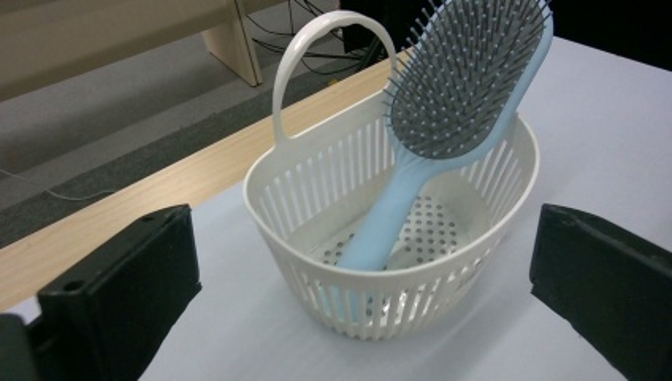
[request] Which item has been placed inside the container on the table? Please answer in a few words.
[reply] A light-blue hairbrush
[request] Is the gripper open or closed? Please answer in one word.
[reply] Open
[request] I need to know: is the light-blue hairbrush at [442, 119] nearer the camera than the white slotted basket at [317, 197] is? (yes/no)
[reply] yes
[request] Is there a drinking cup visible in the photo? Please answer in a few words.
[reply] No, there is not.
